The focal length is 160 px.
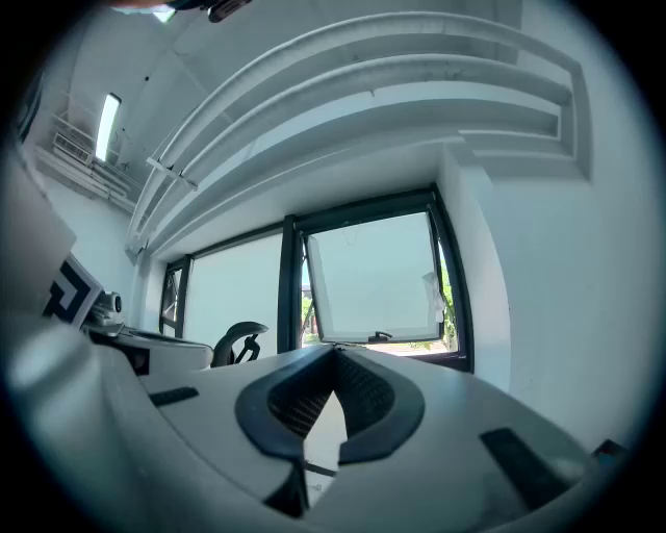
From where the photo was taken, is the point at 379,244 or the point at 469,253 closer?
the point at 469,253

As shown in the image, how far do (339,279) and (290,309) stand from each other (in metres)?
0.37

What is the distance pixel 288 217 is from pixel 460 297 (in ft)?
3.49

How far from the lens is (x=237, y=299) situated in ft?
3.94

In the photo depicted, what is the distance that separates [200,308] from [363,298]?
1.79 m

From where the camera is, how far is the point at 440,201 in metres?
0.69

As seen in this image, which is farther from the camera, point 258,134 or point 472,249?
point 258,134

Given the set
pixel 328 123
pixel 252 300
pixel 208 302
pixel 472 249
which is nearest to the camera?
pixel 472 249

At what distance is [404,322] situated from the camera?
0.90 meters

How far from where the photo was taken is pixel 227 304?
124.7 centimetres

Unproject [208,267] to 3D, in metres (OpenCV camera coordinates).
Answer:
(-1.358, 0.037, 1.455)

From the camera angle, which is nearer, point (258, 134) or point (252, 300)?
point (258, 134)

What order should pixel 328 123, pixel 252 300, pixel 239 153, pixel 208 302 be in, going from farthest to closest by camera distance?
1. pixel 208 302
2. pixel 252 300
3. pixel 239 153
4. pixel 328 123

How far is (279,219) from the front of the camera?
1.06 metres

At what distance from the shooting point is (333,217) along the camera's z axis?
894mm

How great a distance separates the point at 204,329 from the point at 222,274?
709 mm

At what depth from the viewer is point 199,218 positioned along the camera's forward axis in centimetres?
100.9

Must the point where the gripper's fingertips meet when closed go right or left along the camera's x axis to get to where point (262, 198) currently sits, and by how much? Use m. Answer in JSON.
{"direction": "left", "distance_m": 0.405}

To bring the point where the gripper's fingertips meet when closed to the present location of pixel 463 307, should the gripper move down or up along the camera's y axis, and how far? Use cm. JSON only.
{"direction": "down", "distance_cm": 13.7}

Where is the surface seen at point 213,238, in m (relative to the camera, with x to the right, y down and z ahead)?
(-1.118, -0.232, 1.260)

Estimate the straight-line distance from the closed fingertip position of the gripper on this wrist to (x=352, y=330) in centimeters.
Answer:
100.1

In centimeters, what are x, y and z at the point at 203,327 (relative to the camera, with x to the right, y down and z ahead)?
(-143.5, 70.7, 137.9)

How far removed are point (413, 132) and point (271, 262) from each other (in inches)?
45.44

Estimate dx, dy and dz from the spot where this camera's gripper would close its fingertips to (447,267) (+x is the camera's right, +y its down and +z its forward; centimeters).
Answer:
(54.1, -3.7, 52.9)

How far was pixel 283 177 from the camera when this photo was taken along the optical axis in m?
0.74

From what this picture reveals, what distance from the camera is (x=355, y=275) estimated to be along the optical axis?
990 mm

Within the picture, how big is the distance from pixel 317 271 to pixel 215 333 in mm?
1260
